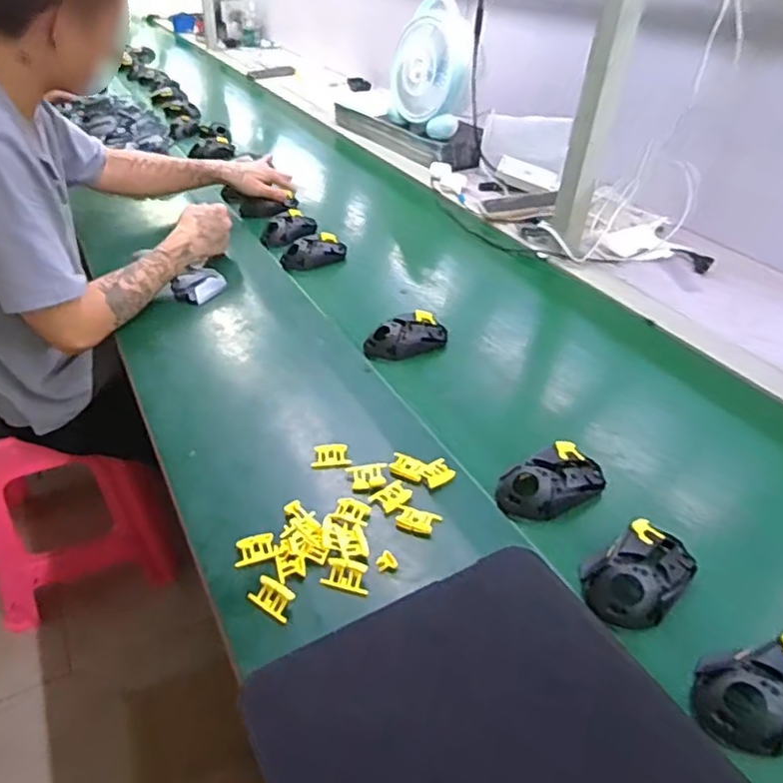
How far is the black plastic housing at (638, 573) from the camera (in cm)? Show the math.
Endpoints: (597, 617), (680, 540)
True size ≈ 10.1 cm
Apparent size = √((680 - 597)² + (617 - 540)²) = 113 px
Focal length ≈ 620 px
Depth = focal length × true size / apparent size = 620 × 10.1 / 113 = 55.4 cm
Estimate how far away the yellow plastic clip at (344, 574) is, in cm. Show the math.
Endpoints: (320, 580), (368, 593)
True size ≈ 4.6 cm
Apparent size = √((368 - 320)² + (593 - 580)²) = 50 px
Depth = focal length × true size / apparent size = 620 × 4.6 / 50 = 57.0 cm
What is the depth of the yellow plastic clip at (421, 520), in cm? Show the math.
Endpoints: (395, 517), (433, 527)
True size ≈ 4.0 cm
Apparent size = √((433 - 395)² + (527 - 517)²) = 39 px
Depth = focal length × true size / apparent size = 620 × 4.0 / 39 = 63.6 cm
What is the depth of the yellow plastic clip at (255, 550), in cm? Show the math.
Endpoints: (234, 564), (275, 553)
True size ≈ 4.2 cm
Apparent size = √((275 - 234)² + (564 - 553)²) = 42 px
Depth = focal length × true size / apparent size = 620 × 4.2 / 42 = 62.0 cm
